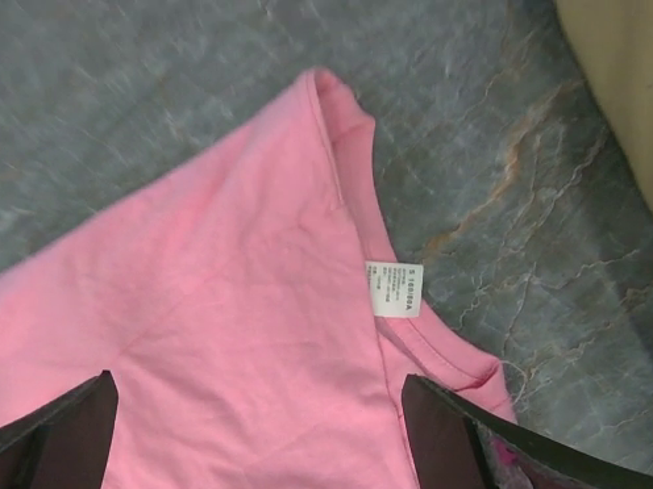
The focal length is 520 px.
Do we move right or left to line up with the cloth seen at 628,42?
right
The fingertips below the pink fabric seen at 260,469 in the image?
no
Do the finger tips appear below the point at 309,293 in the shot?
yes
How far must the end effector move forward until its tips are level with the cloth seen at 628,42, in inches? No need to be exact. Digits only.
6
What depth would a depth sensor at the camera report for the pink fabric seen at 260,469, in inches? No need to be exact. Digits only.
12
